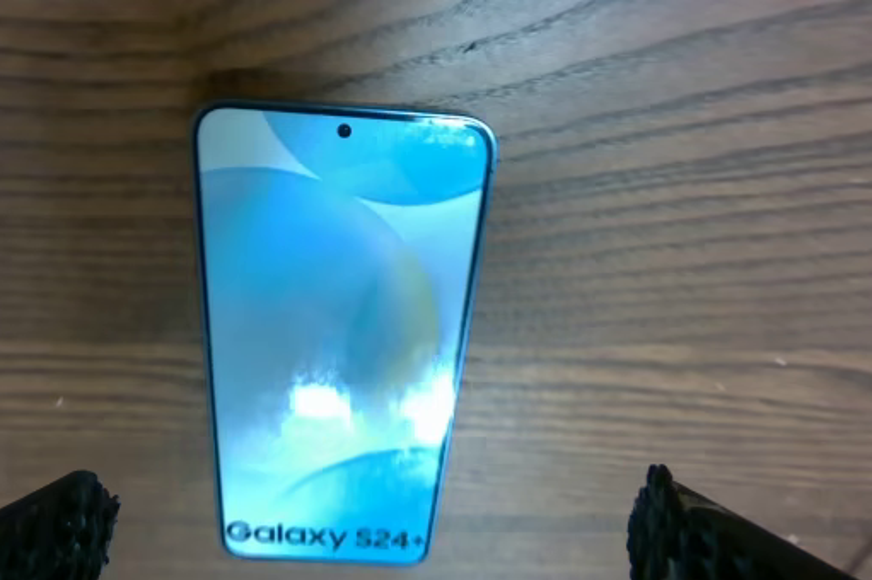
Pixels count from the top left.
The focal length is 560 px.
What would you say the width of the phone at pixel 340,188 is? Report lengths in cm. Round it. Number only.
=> 7
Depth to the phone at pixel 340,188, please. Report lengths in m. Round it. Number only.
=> 0.14
